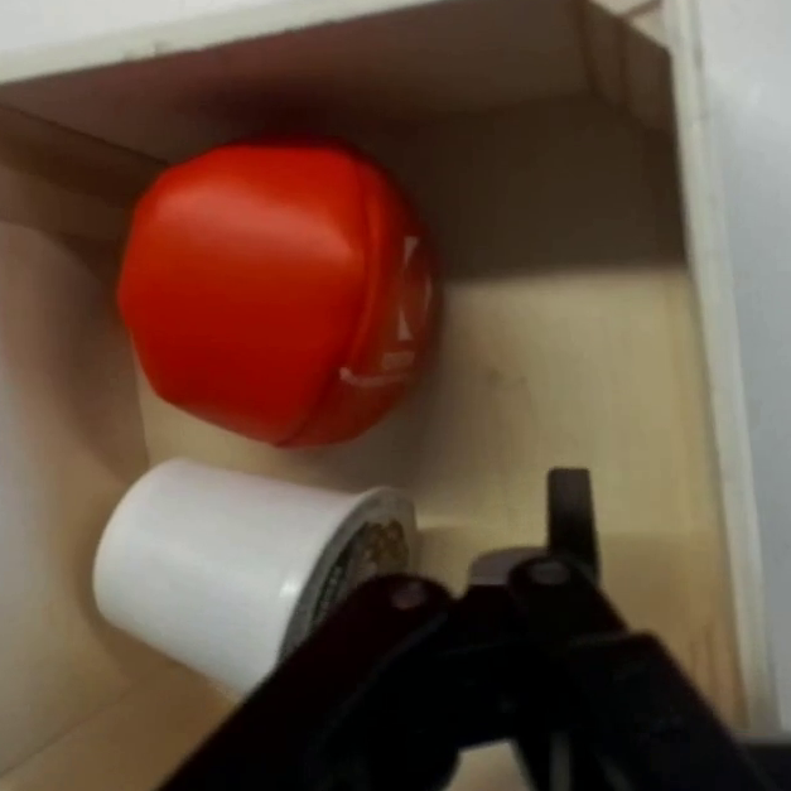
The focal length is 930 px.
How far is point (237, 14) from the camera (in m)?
0.135
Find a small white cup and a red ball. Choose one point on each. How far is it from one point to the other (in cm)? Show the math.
Small white cup: at (213, 560), depth ≈ 16.0 cm
Red ball: at (263, 294), depth ≈ 15.2 cm
Difference in the image plane ≈ 4.6 cm
Depth difference = 16.0 − 15.2 = 0.8 cm
Distance = √(difference in the image plane² + depth difference²) = √(4.6² + 0.8²) = 4.7 cm
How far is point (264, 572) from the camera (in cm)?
15.7
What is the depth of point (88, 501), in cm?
18.5
